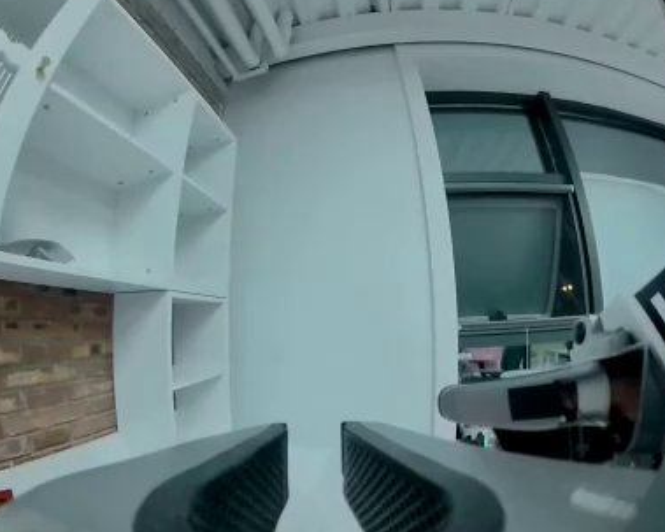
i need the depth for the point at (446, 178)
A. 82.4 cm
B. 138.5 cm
B.
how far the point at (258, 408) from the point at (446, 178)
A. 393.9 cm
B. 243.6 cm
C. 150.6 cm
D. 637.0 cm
C.
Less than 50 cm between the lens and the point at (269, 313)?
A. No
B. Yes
A.
